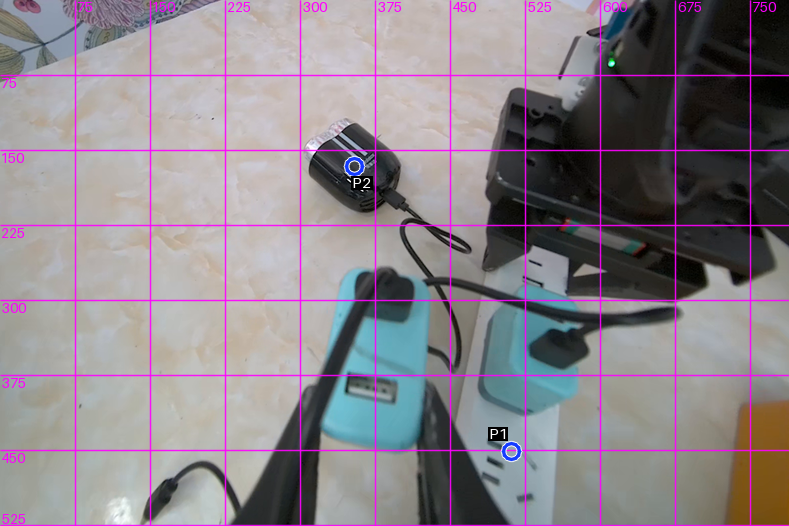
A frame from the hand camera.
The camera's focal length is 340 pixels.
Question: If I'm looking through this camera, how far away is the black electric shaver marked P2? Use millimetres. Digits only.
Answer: 241

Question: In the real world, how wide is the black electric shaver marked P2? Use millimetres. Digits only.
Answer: 64

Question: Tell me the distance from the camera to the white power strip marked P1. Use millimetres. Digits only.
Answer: 156

